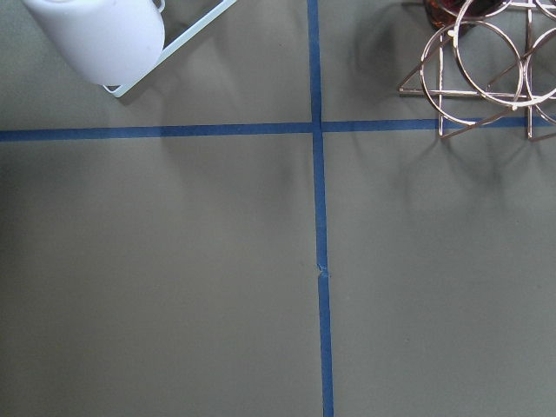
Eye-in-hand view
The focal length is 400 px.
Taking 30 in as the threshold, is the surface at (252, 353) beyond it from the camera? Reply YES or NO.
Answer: NO.
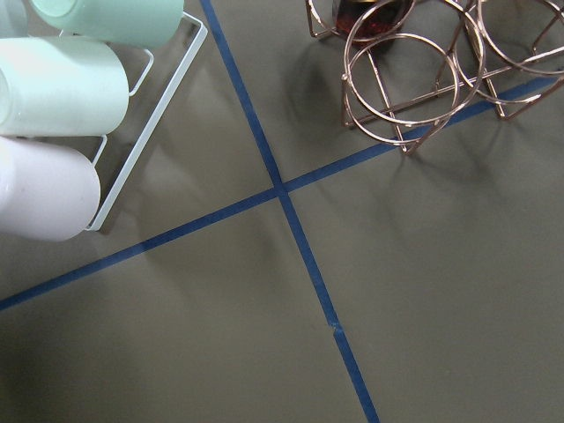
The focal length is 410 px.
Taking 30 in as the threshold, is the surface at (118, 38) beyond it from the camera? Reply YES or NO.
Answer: NO.
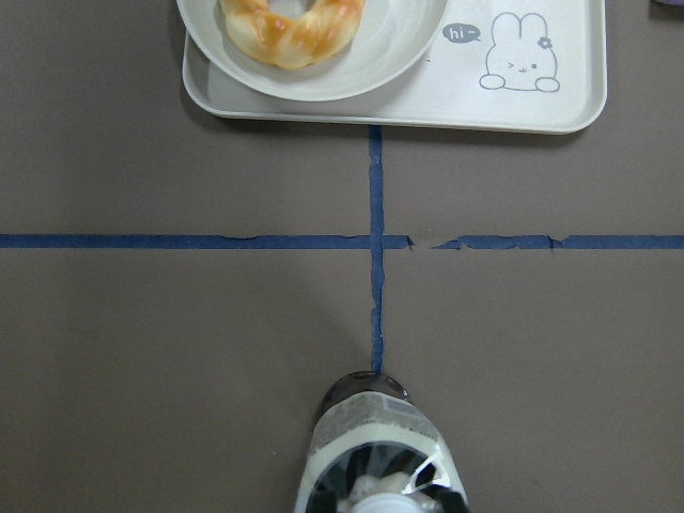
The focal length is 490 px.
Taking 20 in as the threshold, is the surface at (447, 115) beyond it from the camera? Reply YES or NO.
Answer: NO.
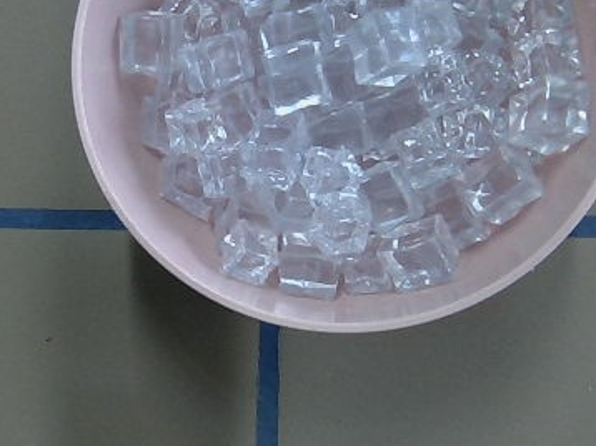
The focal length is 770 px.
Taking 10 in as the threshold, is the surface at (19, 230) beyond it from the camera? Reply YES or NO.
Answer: YES.
